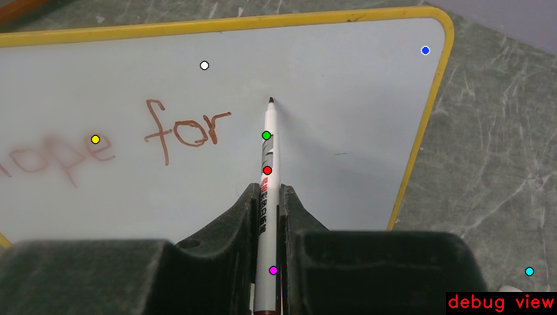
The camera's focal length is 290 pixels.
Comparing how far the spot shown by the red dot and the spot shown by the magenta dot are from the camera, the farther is the spot shown by the red dot.
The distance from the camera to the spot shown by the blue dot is 0.190 m.
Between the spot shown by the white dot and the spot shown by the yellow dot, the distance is 0.091 m.
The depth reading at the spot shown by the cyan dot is 0.392 m.
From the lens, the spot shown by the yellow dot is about 0.192 m away.
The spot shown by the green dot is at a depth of 0.163 m.
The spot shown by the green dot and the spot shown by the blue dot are 0.125 m apart.
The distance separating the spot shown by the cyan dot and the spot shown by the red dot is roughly 0.462 m.
